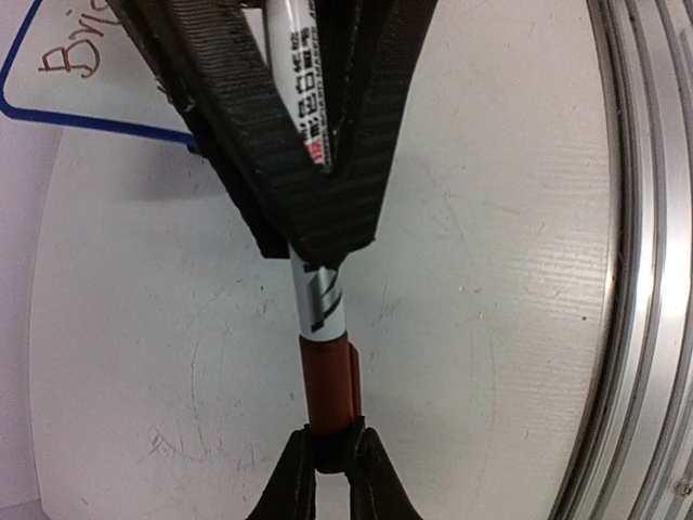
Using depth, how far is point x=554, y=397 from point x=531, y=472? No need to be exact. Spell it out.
Two inches.
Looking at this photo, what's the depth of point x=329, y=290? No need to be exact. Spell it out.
Three inches.
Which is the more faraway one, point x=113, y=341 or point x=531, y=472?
Point x=113, y=341.
